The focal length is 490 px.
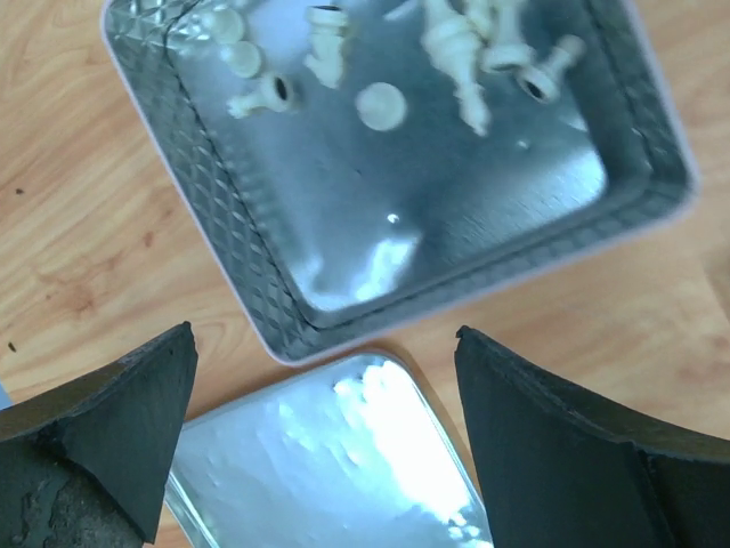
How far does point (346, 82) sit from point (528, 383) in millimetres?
170

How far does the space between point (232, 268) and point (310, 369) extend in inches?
3.03

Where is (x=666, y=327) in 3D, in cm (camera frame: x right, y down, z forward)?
(13.0, 2.3, 22.2)

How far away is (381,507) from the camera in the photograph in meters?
0.277

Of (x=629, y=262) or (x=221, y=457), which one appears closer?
(x=629, y=262)

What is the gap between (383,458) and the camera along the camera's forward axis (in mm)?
269

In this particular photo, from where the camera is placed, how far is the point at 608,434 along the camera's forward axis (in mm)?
76

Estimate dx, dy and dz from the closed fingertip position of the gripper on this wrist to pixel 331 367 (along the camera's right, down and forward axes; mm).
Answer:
(-6, 31, 114)

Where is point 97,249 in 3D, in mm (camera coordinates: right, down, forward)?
(-160, -15, 282)

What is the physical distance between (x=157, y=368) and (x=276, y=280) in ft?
0.472

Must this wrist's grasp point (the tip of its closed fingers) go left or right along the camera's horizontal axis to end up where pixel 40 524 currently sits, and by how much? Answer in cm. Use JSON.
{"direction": "left", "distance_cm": 3.3}

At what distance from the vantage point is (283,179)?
24.5 cm

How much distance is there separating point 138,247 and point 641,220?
0.247 meters

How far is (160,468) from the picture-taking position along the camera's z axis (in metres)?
0.113

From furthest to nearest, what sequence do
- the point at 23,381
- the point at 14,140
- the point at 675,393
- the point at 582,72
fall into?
the point at 23,381
the point at 14,140
the point at 675,393
the point at 582,72

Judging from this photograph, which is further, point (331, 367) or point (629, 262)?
point (331, 367)

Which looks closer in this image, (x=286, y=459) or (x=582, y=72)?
(x=582, y=72)

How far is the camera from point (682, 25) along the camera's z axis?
19.4 centimetres

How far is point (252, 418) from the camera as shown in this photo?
0.284 meters

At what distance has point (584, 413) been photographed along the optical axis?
8.7cm

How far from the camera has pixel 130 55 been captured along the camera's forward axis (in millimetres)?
207

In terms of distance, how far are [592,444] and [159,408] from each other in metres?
0.090

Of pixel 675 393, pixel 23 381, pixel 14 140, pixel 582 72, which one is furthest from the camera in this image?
pixel 23 381

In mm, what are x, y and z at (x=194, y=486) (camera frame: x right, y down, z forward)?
(-111, 138, 310)

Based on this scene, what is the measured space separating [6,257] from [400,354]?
0.260 meters

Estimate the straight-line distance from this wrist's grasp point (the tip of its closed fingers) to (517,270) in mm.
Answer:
105

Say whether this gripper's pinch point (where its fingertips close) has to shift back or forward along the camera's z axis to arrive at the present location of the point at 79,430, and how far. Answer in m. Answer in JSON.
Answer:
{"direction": "back", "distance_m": 0.074}
